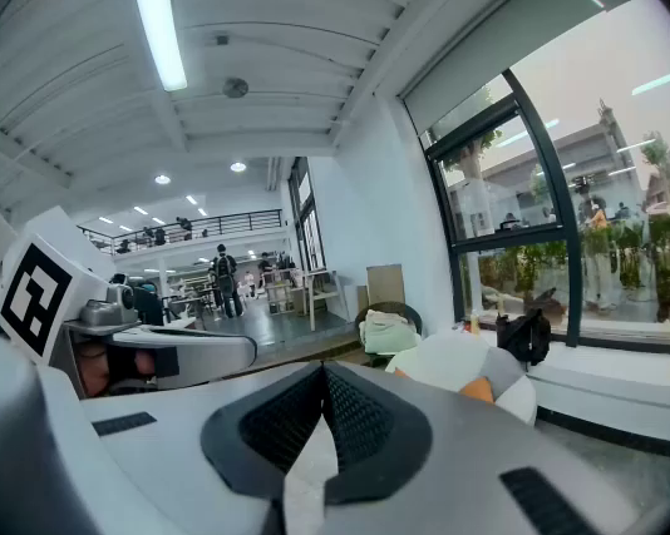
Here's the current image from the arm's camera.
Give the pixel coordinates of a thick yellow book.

can't see any thick yellow book

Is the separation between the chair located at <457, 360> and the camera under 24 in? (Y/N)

N

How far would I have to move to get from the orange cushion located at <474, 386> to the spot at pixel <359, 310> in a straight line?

about 69.8 in

